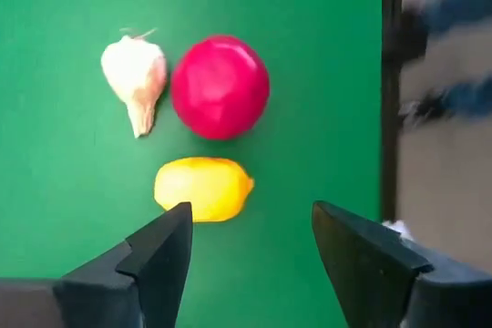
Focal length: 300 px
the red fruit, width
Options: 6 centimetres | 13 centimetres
6 centimetres
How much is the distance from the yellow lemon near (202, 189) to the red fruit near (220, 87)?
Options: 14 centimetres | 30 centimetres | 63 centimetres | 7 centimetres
7 centimetres
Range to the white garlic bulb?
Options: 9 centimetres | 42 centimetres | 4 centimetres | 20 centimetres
20 centimetres
